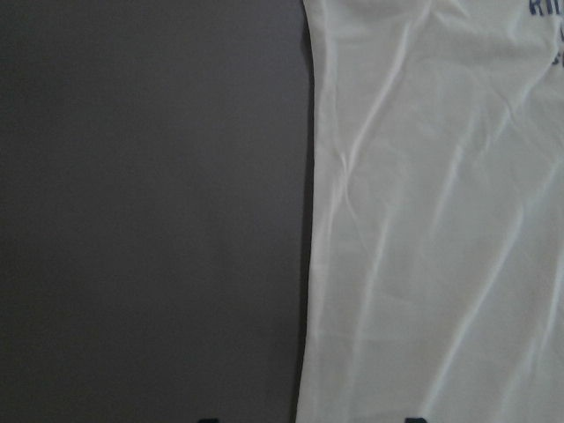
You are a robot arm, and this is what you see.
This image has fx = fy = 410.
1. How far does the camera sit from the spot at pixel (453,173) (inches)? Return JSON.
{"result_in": 8.6}
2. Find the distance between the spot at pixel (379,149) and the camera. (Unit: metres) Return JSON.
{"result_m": 0.207}
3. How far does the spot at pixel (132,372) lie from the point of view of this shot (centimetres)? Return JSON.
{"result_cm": 16.6}
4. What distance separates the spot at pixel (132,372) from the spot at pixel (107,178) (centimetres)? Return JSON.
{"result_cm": 8.0}
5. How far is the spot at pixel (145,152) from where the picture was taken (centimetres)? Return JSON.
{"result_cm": 17.5}
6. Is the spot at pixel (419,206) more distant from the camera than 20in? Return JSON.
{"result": false}
